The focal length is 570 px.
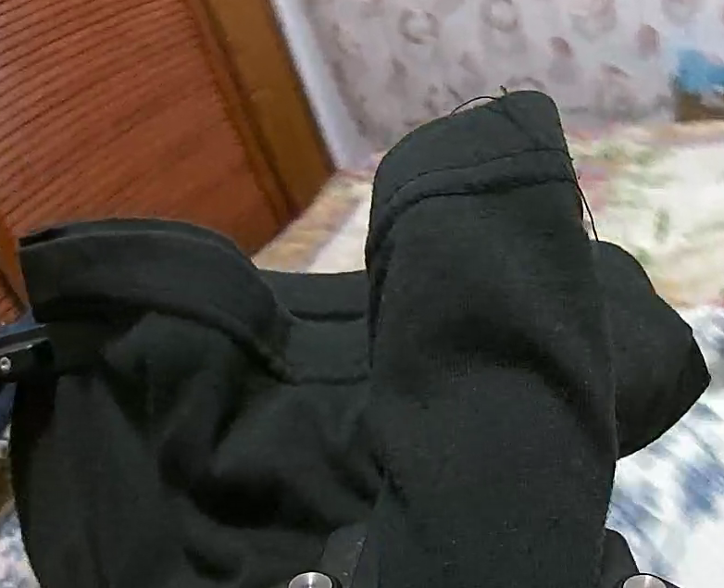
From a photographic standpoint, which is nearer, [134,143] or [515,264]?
[515,264]

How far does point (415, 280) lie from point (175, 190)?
1.22 meters

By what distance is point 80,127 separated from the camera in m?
1.01

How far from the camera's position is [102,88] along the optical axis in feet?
3.43

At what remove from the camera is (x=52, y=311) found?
0.659ft

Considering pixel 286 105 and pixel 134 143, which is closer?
pixel 134 143

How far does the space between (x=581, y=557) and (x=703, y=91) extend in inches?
71.82

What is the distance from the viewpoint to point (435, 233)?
98mm

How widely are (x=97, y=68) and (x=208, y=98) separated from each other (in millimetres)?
312

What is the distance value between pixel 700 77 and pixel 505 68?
69.4 cm

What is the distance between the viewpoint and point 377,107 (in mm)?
2256

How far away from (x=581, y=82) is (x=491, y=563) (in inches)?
79.72

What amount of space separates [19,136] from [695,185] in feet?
4.16

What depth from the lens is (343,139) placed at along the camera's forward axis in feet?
7.97

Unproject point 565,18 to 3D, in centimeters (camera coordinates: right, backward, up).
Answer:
(64.2, -168.7, 94.4)

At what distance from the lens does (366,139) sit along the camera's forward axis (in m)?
2.38

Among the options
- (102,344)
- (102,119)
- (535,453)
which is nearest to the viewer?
(535,453)

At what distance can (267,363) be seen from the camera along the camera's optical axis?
0.20m

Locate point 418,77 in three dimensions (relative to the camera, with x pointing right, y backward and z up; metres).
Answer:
(0.190, -2.089, 0.834)

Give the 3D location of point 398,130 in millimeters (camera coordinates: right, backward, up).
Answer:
(133, -2271, 667)

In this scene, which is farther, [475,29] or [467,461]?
[475,29]

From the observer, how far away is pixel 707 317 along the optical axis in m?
0.61

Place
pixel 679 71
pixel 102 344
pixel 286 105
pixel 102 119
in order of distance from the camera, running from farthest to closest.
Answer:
1. pixel 286 105
2. pixel 679 71
3. pixel 102 119
4. pixel 102 344
